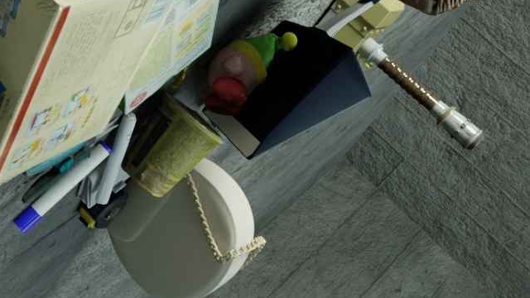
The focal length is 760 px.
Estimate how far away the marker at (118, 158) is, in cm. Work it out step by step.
Edge pixels: (131, 112), (100, 204)
True span across the line of sight: about 11.9 cm
Span in the image = sqrt((131 - 100)^2 + (204 - 112)^2) = 97 px
Distance from the camera = focal length * true span / span in the image = 760 * 11.9 / 97 = 93.2 cm
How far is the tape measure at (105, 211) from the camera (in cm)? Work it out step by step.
Edge pixels: (78, 212), (127, 196)
True span across the line of sight: about 7.2 cm
Span in the image = sqrt((127 - 78)^2 + (212 - 196)^2) = 52 px
Distance from the camera = focal length * true span / span in the image = 760 * 7.2 / 52 = 105.2 cm
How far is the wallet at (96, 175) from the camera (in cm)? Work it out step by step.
Edge pixels: (77, 191), (137, 137)
True span across the line of sight: about 10.8 cm
Span in the image = sqrt((137 - 77)^2 + (191 - 137)^2) = 81 px
Distance from the camera = focal length * true span / span in the image = 760 * 10.8 / 81 = 101.3 cm
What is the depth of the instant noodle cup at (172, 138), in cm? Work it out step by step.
Edge pixels: (198, 112), (137, 183)
True span across the line of sight: about 11.7 cm
Span in the image = sqrt((198 - 137)^2 + (183 - 112)^2) = 94 px
Distance from the camera = focal length * true span / span in the image = 760 * 11.7 / 94 = 94.6 cm
